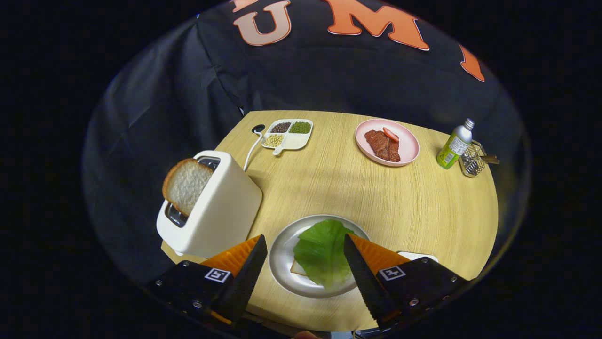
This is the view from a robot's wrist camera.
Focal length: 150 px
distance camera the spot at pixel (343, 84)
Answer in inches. 19.8
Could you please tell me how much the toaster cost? I'm sorry, but the toaster's price can't be told from the photo.
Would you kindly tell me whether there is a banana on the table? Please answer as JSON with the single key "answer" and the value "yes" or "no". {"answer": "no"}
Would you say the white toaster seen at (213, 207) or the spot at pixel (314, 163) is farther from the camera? spot at pixel (314, 163)
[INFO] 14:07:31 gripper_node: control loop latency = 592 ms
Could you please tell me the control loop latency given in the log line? The logged control loop latency is 592 ms.
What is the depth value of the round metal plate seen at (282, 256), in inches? 10.4
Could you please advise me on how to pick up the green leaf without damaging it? Please grip the leaf gently near its thicker part and lift it slowly, so that it doesn't tear or get crushed.
